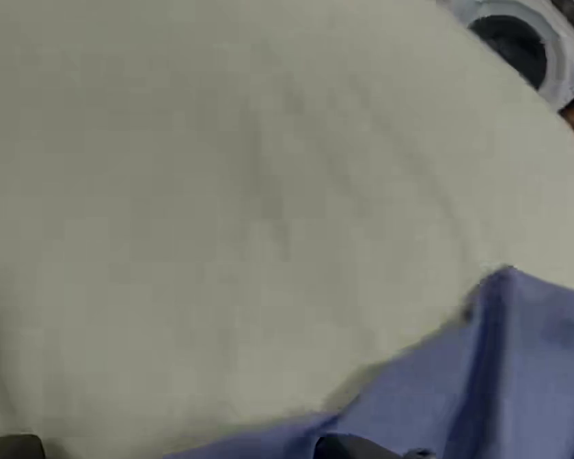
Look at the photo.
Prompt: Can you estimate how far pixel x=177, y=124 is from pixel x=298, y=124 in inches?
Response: 2.5 in

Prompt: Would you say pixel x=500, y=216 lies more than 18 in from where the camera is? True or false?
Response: False

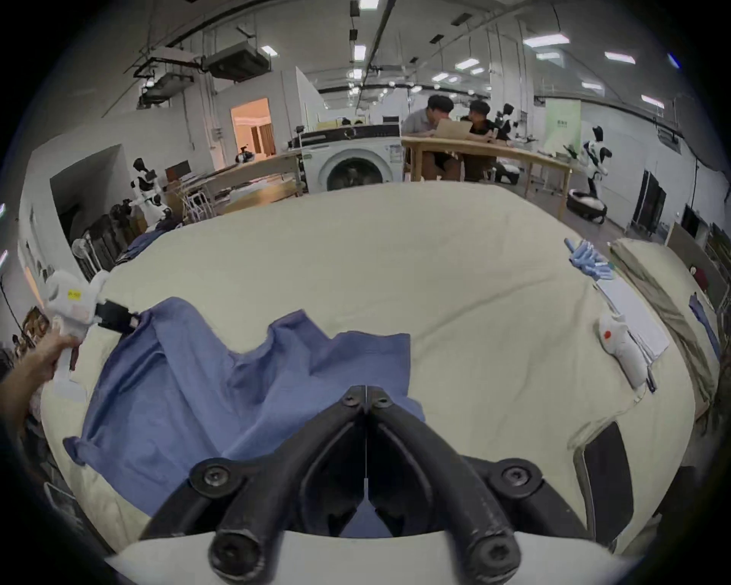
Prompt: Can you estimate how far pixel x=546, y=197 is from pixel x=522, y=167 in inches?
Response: 34.9 in

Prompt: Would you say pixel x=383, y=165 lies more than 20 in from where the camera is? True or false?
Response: True

